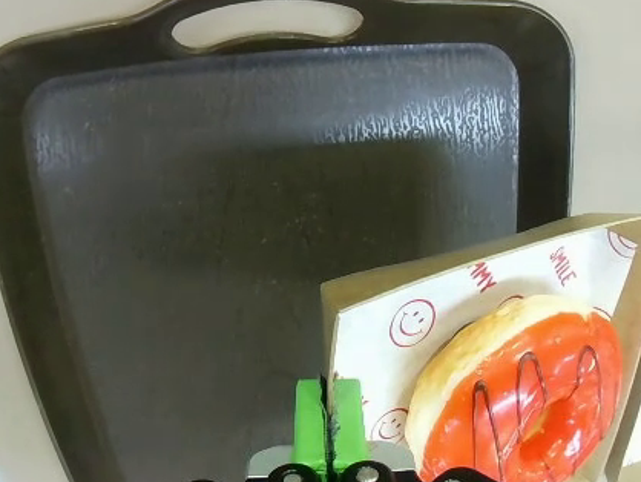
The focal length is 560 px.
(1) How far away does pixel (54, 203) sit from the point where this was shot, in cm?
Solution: Approximately 26.0 centimetres.
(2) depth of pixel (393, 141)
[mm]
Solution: Approximately 273 millimetres.
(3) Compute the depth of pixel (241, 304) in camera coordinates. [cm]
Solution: Approximately 28.9 centimetres.
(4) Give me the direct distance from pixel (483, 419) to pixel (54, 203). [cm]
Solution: Approximately 22.3 centimetres.
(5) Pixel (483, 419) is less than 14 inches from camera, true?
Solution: Yep.
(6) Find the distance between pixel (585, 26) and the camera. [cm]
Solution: Approximately 26.9 centimetres.
